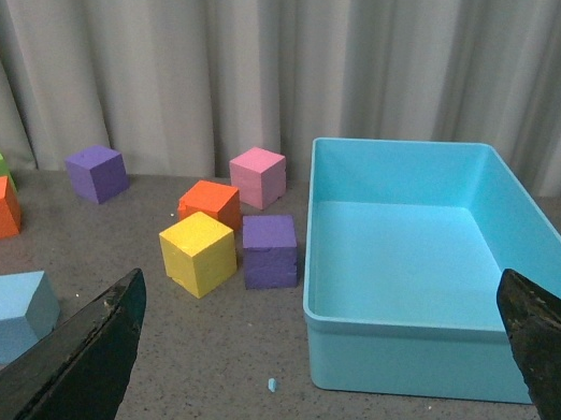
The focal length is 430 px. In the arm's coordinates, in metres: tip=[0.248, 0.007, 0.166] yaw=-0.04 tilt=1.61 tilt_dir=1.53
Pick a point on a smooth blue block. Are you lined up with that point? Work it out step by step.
Smooth blue block: pixel (11, 313)
Spot straight below the gripper: below the picture
Gap right in the picture ≈ -0.251 m
Gap up in the picture ≈ 0.201 m
Picture right, in the arm's axes = (cos(yaw), sin(yaw)) = (cos(-0.04), sin(-0.04)) = (0.999, -0.040)
Picture up, in the arm's axes = (-sin(yaw), cos(yaw)) = (0.040, 0.999)
Move = gap right · picture right + gap up · picture up = -0.251 · (0.999, -0.040) + 0.201 · (0.040, 0.999) = (-0.243, 0.211) m
Target = tip + move = (0.248, 0.007) + (-0.243, 0.211) = (0.005, 0.218) m
Length of the move = √((-0.243)² + 0.211²) = 0.322 m
Lined up (within 0.02 m)? 0.322 ≥ 0.02, so no
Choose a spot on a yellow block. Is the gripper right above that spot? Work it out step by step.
Yellow block: pixel (199, 254)
Spot straight below the gripper: below the picture
Gap right in the picture ≈ -0.096 m
Gap up in the picture ≈ 0.281 m
Picture right, in the arm's axes = (cos(yaw), sin(yaw)) = (cos(-0.04), sin(-0.04)) = (0.999, -0.040)
Picture up, in the arm's axes = (-sin(yaw), cos(yaw)) = (0.040, 0.999)
Move = gap right · picture right + gap up · picture up = -0.096 · (0.999, -0.040) + 0.281 · (0.040, 0.999) = (-0.085, 0.285) m
Target = tip + move = (0.248, 0.007) + (-0.085, 0.285) = (0.163, 0.292) m
Length of the move = √((-0.085)² + 0.285²) = 0.297 m
Lined up (within 0.02 m)? 0.297 ≥ 0.02, so no
